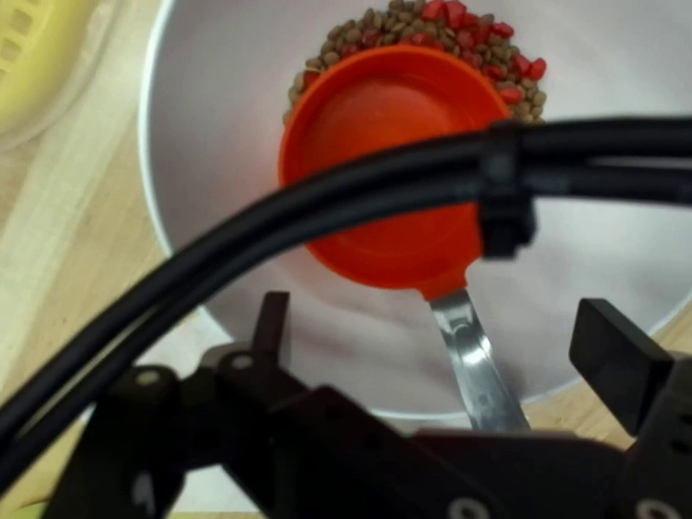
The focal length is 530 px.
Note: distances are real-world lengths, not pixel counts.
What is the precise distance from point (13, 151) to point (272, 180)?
107 mm

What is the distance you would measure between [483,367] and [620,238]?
0.226 feet

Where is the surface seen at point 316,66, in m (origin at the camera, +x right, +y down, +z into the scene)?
(-0.010, -0.067, 0.183)

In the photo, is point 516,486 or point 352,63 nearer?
point 516,486

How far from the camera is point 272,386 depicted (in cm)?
10.5

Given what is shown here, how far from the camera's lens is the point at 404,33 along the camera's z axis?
17.8 centimetres

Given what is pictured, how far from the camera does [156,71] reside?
0.431 ft

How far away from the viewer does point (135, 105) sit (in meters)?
0.205

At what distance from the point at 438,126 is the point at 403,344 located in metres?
0.080

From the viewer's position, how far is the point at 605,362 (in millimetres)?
144

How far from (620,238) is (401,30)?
0.105 meters

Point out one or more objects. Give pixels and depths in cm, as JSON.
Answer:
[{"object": "red scoop", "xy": [406, 248], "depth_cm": 18.7}]

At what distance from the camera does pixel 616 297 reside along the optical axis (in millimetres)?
186

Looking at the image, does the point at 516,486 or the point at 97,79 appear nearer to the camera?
the point at 516,486

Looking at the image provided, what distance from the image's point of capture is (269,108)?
0.184 m

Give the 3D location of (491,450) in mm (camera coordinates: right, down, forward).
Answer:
(26, 33, 93)

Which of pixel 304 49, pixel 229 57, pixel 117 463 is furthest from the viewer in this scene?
pixel 304 49

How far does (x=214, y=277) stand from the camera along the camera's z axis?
9.7 centimetres
